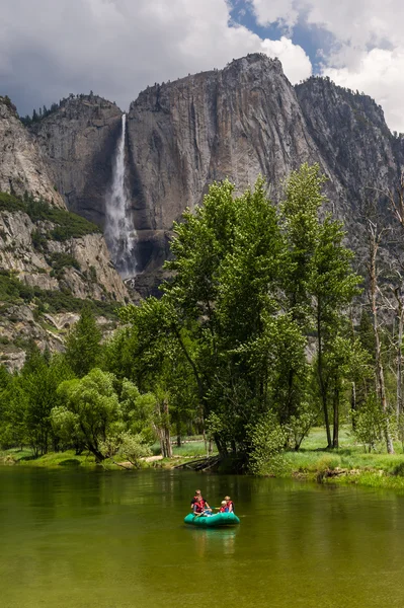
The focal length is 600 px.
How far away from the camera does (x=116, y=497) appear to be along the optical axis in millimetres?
36750

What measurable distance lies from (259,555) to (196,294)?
32.5m

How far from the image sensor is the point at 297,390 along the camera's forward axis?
49156 mm

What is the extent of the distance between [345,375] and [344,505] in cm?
1885

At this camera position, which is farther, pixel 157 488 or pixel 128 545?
pixel 157 488

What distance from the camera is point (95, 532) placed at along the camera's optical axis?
25.1m

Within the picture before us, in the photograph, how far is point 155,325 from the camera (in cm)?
5094

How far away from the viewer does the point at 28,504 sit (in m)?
35.6

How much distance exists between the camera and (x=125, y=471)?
58.2 metres

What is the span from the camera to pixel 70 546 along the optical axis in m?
22.2

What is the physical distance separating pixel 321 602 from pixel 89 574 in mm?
7190

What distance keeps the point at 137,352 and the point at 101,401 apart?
16.9 metres

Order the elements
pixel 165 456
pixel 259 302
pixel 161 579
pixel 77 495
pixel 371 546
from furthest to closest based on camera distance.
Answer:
pixel 165 456, pixel 259 302, pixel 77 495, pixel 371 546, pixel 161 579

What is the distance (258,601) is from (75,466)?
193 feet

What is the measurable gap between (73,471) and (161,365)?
1690 cm

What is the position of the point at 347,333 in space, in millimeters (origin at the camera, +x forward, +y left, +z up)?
(52312, -12663, -2594)

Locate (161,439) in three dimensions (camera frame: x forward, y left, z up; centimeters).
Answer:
(6719, 452, -1508)

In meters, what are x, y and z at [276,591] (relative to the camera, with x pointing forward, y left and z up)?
(15.32, -1.91, -7.30)

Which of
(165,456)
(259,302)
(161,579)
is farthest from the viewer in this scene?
(165,456)

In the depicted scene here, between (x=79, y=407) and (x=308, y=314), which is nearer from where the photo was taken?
(x=308, y=314)

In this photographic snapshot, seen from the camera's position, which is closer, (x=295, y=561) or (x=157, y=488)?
(x=295, y=561)

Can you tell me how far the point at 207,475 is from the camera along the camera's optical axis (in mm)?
48250

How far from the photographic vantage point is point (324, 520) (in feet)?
82.0
